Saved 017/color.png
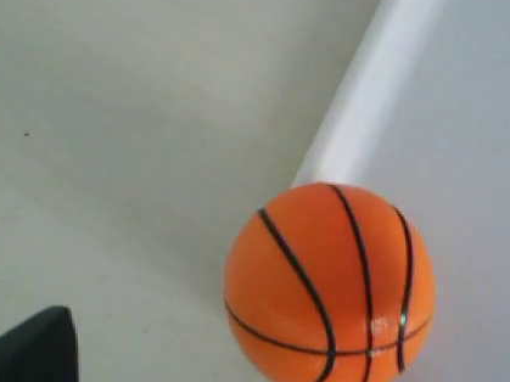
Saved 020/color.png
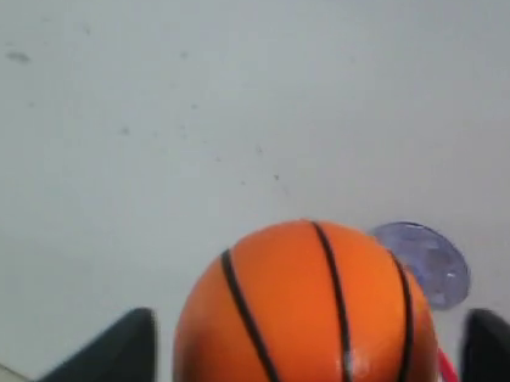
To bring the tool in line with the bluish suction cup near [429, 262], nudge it right.
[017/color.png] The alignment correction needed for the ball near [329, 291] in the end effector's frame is 4 mm to the right and 0 mm up.
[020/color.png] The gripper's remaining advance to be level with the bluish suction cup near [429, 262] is 93 mm.
